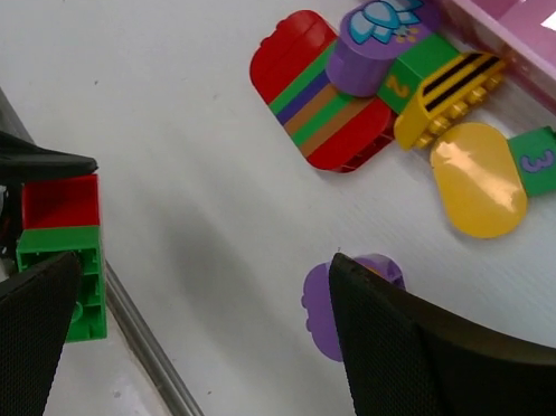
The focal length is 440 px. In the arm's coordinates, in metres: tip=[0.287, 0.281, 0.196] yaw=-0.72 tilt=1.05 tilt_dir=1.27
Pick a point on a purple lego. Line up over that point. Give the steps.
Purple lego: at (396, 19)
Going straight down, the gripper lands at: (368, 245)
Offset right in the picture ≈ 0.032 m
Offset up in the picture ≈ 0.128 m
Picture right, in the arm's axes = (cos(yaw), sin(yaw)) = (cos(-0.72), sin(-0.72)) = (0.752, -0.659)
Picture up, in the arm's axes = (-sin(yaw), cos(yaw)) = (0.659, 0.752)
Move = offset right · picture right + offset up · picture up = 0.032 · (0.752, -0.659) + 0.128 · (0.659, 0.752) = (0.108, 0.075) m
Target = tip + move = (0.287, 0.281) + (0.108, 0.075) = (0.395, 0.356) m
Length of the move = √(0.108² + 0.075²) = 0.131 m
Lined up before moving (within 0.02 m)? 0.131 ≥ 0.02, so no
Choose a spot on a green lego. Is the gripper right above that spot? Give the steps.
Green lego: at (546, 172)
Going straight down, the gripper lands at: (368, 245)
Offset right in the picture ≈ 0.099 m
Offset up in the picture ≈ 0.040 m
Picture right, in the arm's axes = (cos(yaw), sin(yaw)) = (cos(-0.72), sin(-0.72)) = (0.752, -0.659)
Picture up, in the arm's axes = (-sin(yaw), cos(yaw)) = (0.659, 0.752)
Move = offset right · picture right + offset up · picture up = 0.099 · (0.752, -0.659) + 0.040 · (0.659, 0.752) = (0.101, -0.035) m
Target = tip + move = (0.287, 0.281) + (0.101, -0.035) = (0.388, 0.246) m
Length of the move = √(0.101² + (-0.035)²) = 0.107 m
Lined up (within 0.02 m)? 0.107 ≥ 0.02, so no
